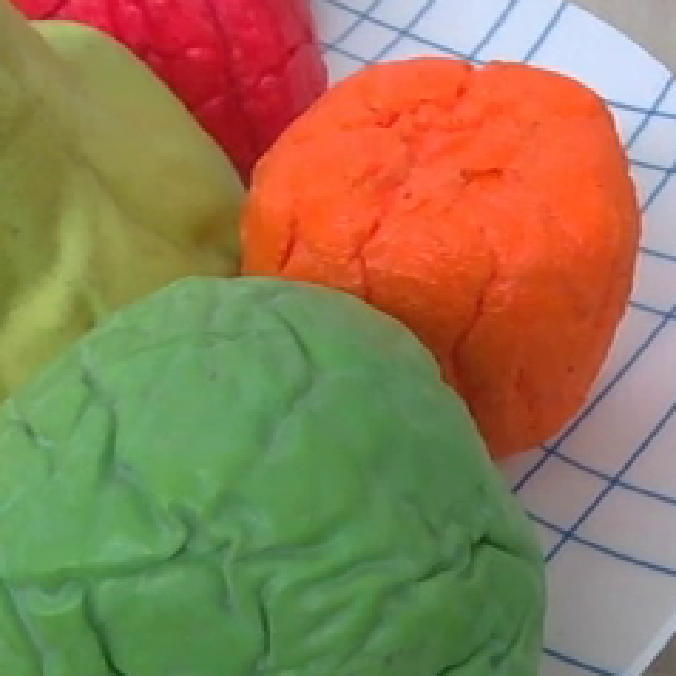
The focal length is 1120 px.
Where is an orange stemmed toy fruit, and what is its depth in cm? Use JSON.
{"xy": [455, 191], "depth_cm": 15.0}
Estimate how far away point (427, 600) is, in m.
0.108
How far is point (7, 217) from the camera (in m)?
0.141
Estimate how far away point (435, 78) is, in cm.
16.7
